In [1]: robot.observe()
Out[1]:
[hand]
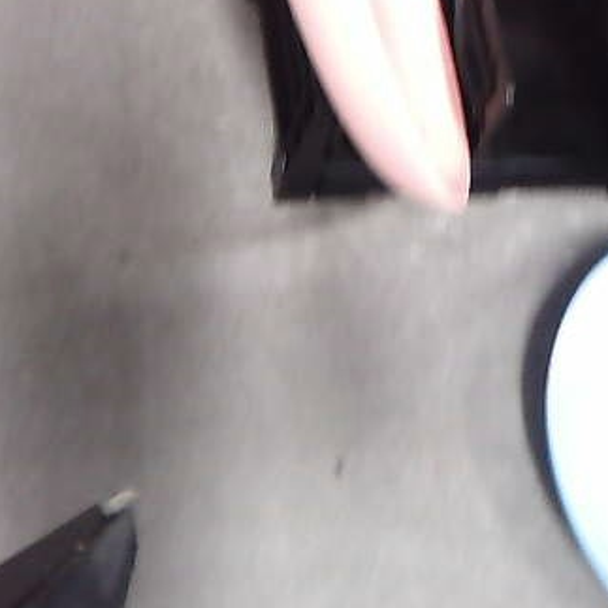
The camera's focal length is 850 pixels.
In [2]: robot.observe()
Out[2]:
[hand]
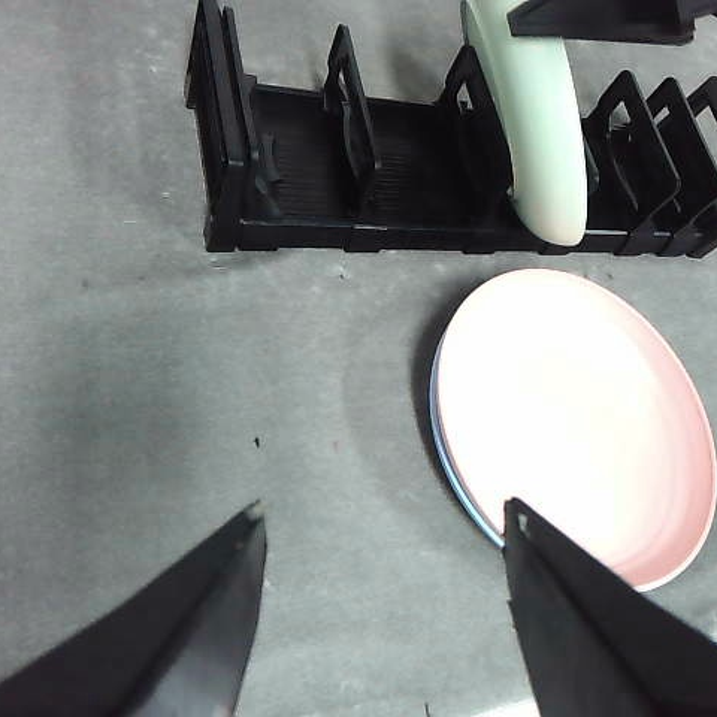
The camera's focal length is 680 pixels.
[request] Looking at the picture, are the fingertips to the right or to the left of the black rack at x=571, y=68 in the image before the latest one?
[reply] left
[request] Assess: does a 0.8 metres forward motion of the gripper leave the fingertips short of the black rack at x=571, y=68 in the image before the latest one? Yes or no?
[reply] no
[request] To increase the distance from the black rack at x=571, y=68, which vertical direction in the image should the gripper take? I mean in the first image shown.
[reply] down
